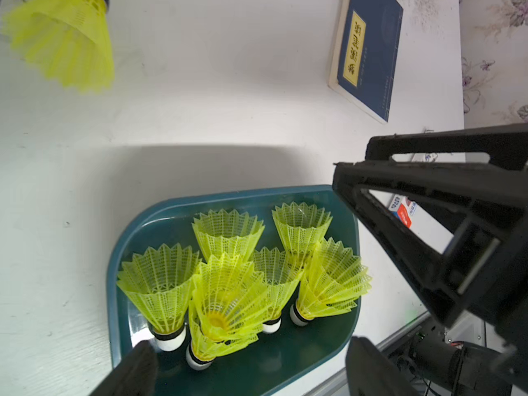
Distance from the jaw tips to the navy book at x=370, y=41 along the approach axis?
roughly 385 millimetres
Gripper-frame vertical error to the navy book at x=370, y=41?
up by 93 millimetres
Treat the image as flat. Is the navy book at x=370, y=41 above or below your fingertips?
above
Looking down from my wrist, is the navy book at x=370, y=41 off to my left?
no
